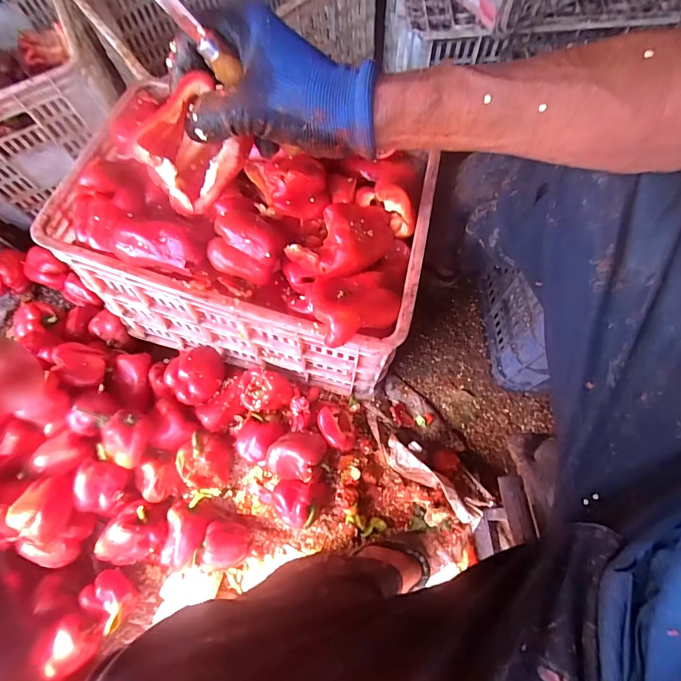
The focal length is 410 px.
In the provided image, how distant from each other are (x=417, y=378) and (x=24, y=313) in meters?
0.758

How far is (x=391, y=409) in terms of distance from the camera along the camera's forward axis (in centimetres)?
74.7

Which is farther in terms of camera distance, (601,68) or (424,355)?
(424,355)

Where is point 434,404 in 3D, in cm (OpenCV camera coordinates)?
(17.6, 11.9, 76.7)

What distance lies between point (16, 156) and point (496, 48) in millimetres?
904

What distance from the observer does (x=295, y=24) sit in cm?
77.4

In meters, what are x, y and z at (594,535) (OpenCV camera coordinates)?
(0.204, 0.157, 0.328)

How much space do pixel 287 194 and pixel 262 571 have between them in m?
0.609

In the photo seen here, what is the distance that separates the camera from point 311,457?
2.165 ft

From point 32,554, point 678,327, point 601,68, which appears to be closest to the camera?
point 601,68

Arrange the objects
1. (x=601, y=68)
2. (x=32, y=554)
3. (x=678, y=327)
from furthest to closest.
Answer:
(x=32, y=554) → (x=678, y=327) → (x=601, y=68)

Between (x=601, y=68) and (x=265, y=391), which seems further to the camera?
(x=265, y=391)

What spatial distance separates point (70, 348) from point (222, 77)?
604 millimetres

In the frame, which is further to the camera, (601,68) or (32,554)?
(32,554)

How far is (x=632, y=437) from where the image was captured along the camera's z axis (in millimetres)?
356

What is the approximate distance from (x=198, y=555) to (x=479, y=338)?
62.5 cm

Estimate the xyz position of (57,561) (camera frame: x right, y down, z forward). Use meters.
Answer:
(-0.451, 0.351, 0.650)

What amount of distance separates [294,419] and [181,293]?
312mm

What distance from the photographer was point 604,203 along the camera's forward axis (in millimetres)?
339

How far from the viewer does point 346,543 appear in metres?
0.688

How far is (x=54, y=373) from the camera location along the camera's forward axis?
26.19 inches

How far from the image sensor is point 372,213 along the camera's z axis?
0.544m

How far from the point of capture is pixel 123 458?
2.168 feet
